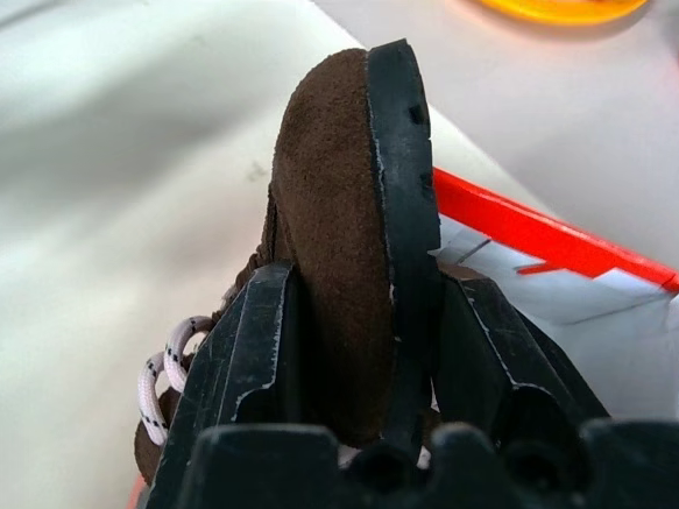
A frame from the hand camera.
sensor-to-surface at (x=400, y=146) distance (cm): 8.3
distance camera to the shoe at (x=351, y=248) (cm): 8.4
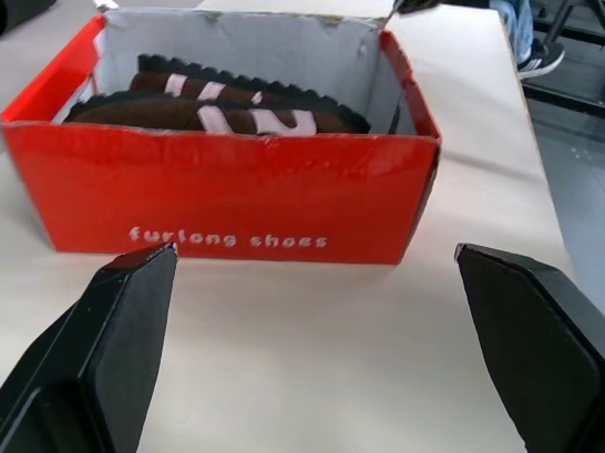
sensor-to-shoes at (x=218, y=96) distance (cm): 26.7
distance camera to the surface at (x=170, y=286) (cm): 9.7
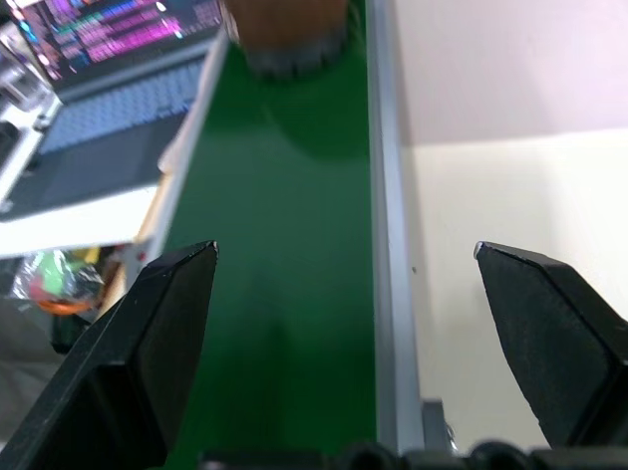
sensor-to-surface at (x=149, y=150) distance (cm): 41.5
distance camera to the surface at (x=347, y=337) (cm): 11.5
